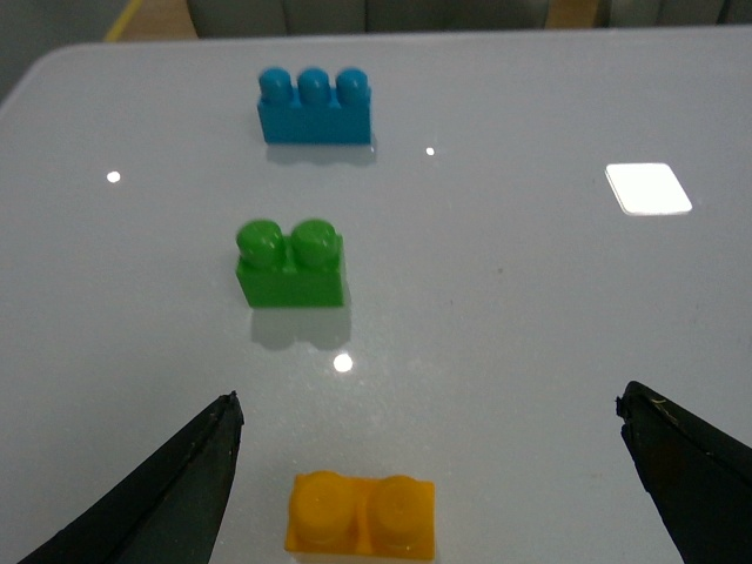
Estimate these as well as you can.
(1) If a grayscale depth render shows close things white and distant things black, which would be blacker, the yellow block located at (362, 515) or the green brick located at (290, 266)?
Solution: The green brick
(2) With scissors working up from the picture's bottom, which of the green brick located at (290, 266) or the yellow block located at (362, 515) do they reach first?
Solution: The yellow block
